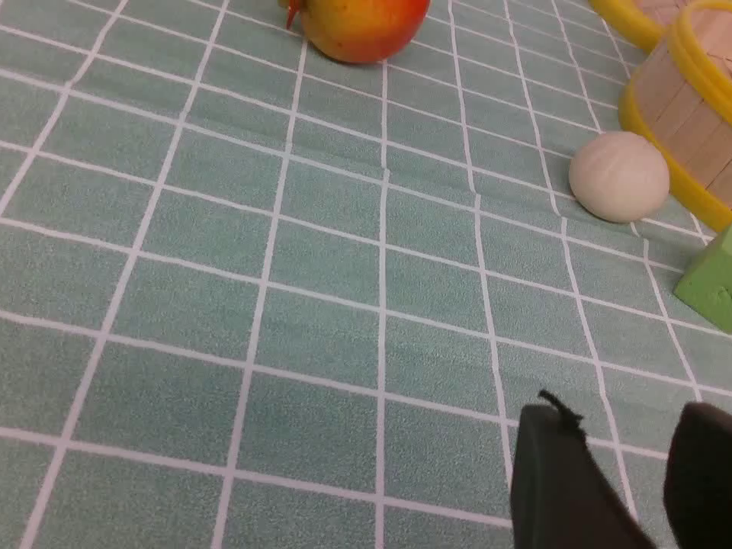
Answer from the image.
- foreground pick, the bun at pixel (618,175) vs point (183,416): point (183,416)
- point (638,239) observed depth (millimetres): 364
- point (625,341) or point (635,79) in front: point (625,341)
- depth gap point (456,93) vs point (163,101) (millimetres): 99
- 3D distance between the bun at pixel (618,175) and point (625,341) (millimetres): 93
- 3D distance between point (253,83) and point (456,93) (millimetres): 125
- est. distance point (183,416) to point (163,101) (millimetres): 156
- spatial distance point (638,239) to point (635,79) (millimetres): 142
